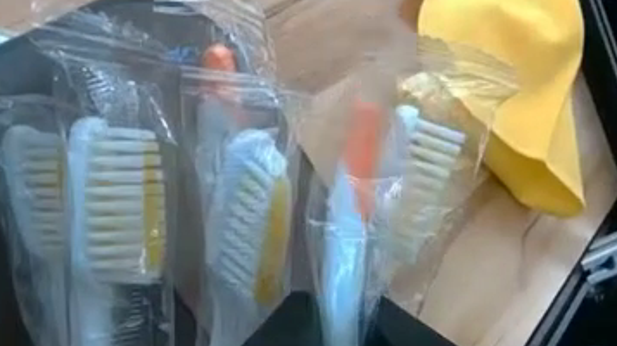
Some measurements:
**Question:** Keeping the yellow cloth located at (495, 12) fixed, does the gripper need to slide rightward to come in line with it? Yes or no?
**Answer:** yes

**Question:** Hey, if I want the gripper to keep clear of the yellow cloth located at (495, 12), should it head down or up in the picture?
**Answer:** down

